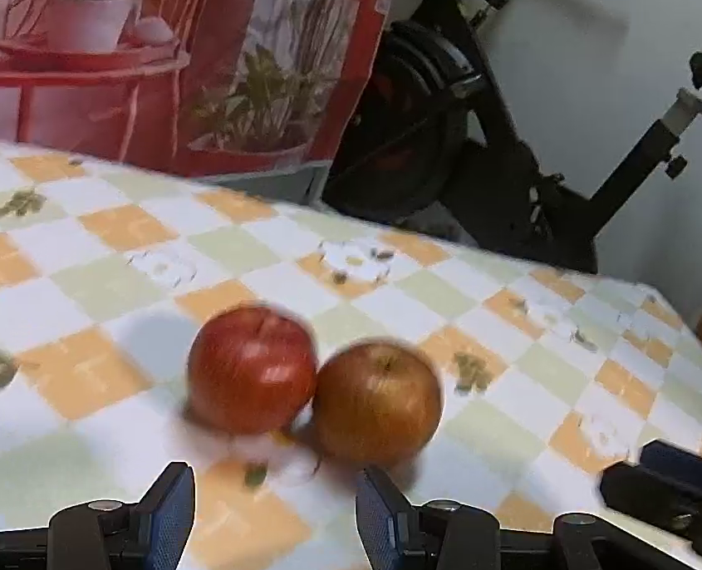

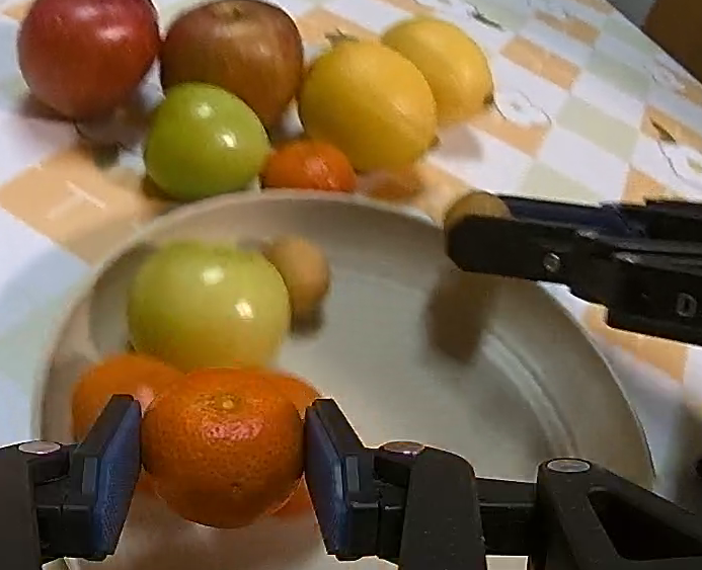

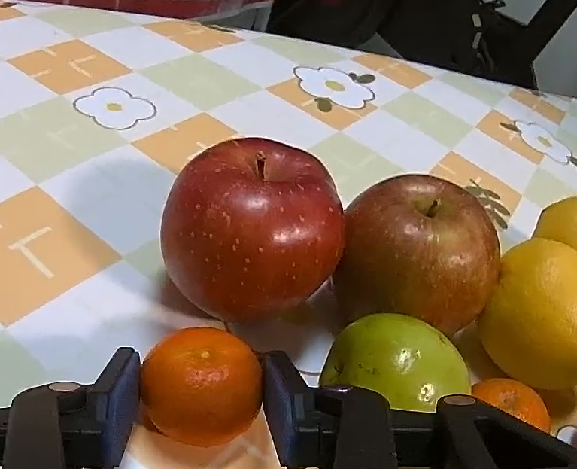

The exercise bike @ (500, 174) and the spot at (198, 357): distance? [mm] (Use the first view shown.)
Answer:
1171 mm
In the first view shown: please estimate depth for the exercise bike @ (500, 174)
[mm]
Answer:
1335 mm
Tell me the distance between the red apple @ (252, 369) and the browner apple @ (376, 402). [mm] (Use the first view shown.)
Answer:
59 mm
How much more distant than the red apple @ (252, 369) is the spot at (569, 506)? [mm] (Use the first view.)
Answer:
70 mm
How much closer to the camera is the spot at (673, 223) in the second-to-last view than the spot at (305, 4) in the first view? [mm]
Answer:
846 mm
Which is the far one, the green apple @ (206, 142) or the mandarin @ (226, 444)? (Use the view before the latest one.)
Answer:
The green apple
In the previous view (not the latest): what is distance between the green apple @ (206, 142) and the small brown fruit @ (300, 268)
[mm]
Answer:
63 mm
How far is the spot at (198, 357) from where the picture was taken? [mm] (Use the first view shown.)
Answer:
269 mm
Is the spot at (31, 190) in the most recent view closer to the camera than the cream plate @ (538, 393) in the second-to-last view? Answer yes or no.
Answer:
Yes
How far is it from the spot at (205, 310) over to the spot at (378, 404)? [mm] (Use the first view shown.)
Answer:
143 mm
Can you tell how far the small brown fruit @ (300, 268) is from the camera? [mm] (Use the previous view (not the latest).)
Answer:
258 mm
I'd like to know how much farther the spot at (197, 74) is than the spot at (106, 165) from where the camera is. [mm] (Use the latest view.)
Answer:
87 mm
